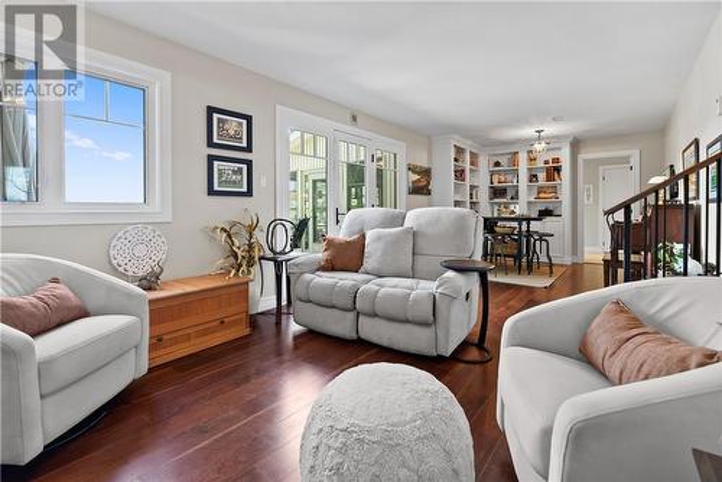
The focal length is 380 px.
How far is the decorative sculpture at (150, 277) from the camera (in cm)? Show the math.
Edges: (139, 287), (163, 266)
Real size ≈ 22.5 cm
Size in the image = √((163 - 139)² + (287 - 266)²) = 32 px
Distance = focal length × real size / size in the image = 380 × 22.5 / 32 = 267.2 cm
